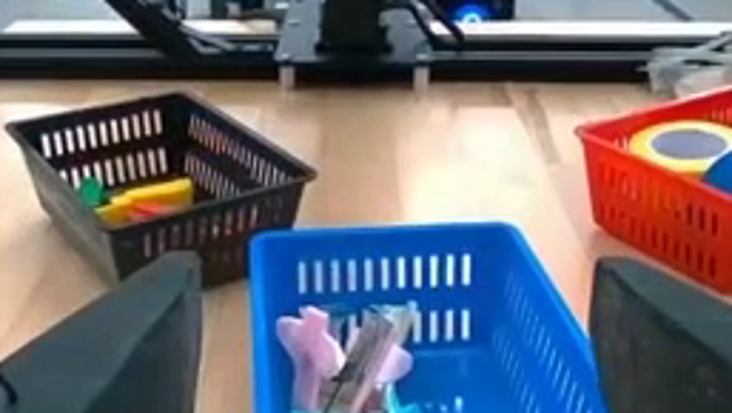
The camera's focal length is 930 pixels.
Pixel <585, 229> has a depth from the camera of 515 millimetres.
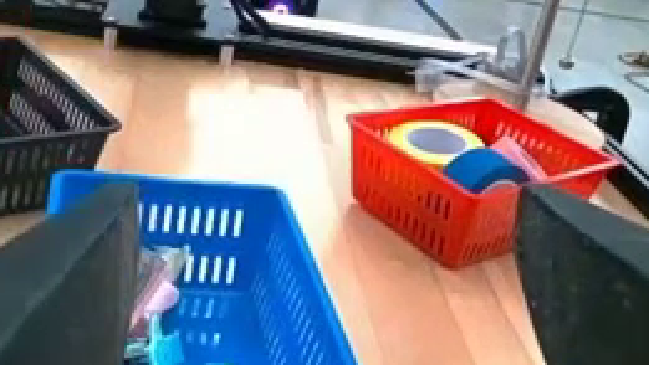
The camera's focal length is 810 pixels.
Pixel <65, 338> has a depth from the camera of 77 millimetres.
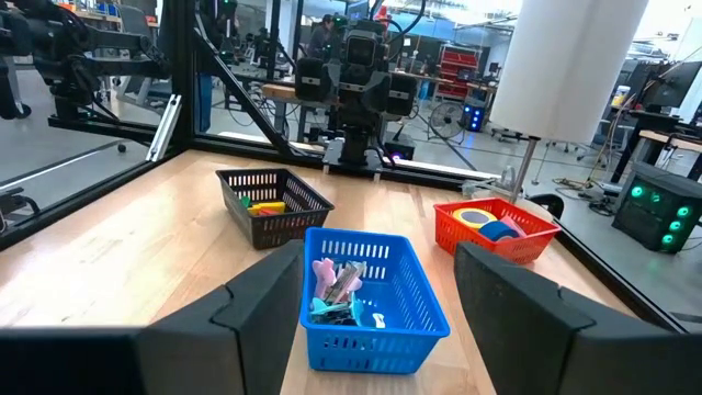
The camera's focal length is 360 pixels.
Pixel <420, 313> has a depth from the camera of 314 millimetres.
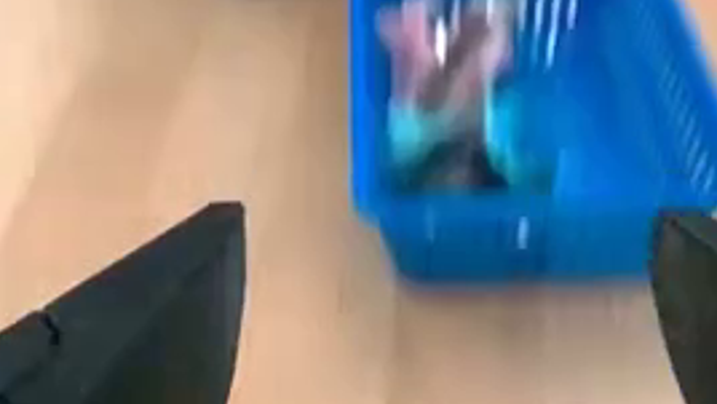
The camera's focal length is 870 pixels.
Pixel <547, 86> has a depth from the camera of 342 millimetres.
